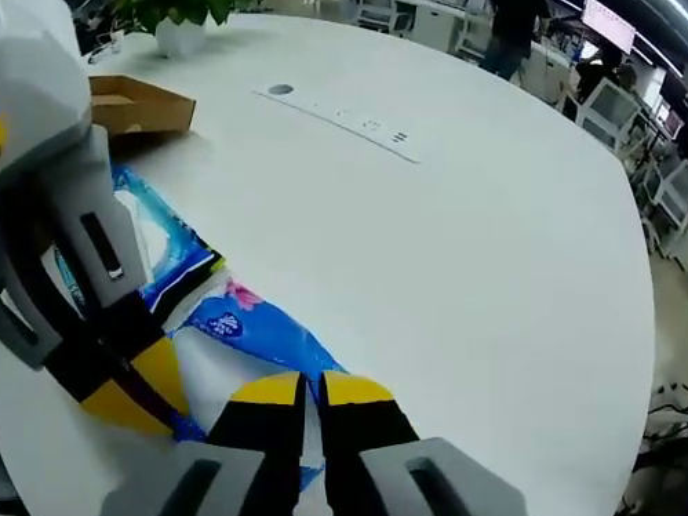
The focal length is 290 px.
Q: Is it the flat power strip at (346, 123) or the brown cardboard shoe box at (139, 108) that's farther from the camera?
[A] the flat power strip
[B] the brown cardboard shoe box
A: [A] the flat power strip
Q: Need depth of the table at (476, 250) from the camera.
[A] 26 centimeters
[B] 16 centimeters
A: [A] 26 centimeters
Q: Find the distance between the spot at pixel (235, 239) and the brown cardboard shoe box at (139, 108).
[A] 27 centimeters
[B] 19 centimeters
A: [B] 19 centimeters
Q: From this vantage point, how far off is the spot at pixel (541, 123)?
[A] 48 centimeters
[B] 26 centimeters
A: [A] 48 centimeters
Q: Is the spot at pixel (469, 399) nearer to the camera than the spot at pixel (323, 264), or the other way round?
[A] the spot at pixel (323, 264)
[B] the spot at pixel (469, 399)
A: [B] the spot at pixel (469, 399)
